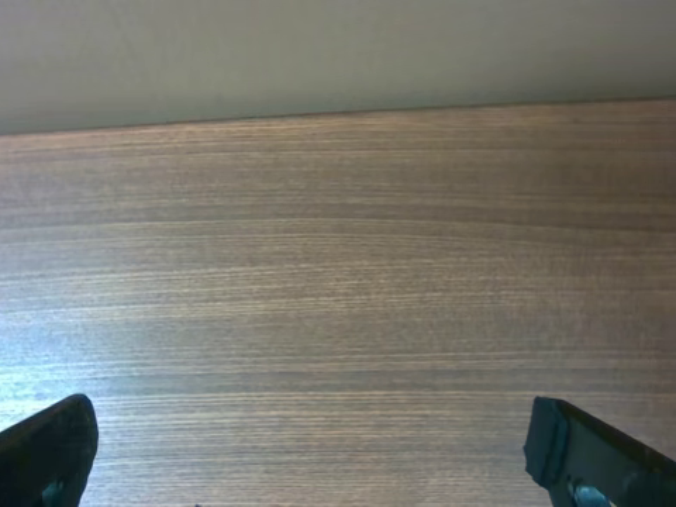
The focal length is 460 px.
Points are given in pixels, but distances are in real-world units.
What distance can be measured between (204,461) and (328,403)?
8.8cm

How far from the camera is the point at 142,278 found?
0.34 m

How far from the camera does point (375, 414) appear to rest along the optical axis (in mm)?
304

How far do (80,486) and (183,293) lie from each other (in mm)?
260

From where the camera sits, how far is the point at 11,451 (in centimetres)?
6.7

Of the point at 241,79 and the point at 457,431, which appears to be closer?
the point at 457,431

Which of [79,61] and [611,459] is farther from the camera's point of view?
[79,61]

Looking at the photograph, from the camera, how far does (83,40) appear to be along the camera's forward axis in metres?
0.33

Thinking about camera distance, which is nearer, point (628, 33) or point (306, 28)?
point (306, 28)

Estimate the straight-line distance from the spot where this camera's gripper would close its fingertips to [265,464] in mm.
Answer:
225

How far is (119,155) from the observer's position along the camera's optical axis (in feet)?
1.27

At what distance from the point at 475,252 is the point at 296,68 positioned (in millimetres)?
207

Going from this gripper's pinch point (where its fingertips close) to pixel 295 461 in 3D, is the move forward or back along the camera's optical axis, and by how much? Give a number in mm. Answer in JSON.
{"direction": "forward", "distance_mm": 198}

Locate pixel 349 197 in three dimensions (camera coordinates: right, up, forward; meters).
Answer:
(0.009, 0.045, 0.372)

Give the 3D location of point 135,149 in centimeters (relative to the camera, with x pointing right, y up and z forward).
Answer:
(-17.7, 9.0, 39.1)

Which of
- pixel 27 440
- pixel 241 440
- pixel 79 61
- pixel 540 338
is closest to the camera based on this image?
pixel 27 440

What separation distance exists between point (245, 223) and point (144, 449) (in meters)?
0.18

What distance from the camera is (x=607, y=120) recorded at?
15.89 inches

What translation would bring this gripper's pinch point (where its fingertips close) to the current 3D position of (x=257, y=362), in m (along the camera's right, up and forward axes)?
(-0.053, -0.042, 0.223)

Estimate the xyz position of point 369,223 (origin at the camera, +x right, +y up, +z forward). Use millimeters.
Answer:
(24, 24, 362)

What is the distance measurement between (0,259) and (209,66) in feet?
0.74

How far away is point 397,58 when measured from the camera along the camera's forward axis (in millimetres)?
370

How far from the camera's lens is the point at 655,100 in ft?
1.35

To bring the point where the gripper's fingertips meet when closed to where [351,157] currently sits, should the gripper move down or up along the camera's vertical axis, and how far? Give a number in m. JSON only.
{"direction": "up", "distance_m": 0.116}

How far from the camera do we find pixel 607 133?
1.306 feet

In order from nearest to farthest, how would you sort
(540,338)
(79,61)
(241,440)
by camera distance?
(241,440)
(540,338)
(79,61)

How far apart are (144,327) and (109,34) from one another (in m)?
0.22
